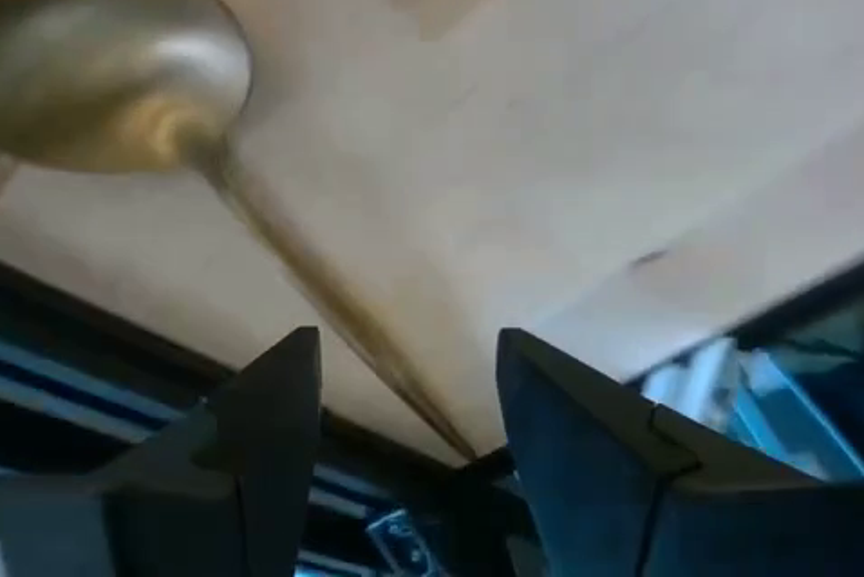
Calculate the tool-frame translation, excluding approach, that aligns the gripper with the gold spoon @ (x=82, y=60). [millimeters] Move 63 mm to the left and 53 mm up.
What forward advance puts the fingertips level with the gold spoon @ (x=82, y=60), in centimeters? 1.8 cm.
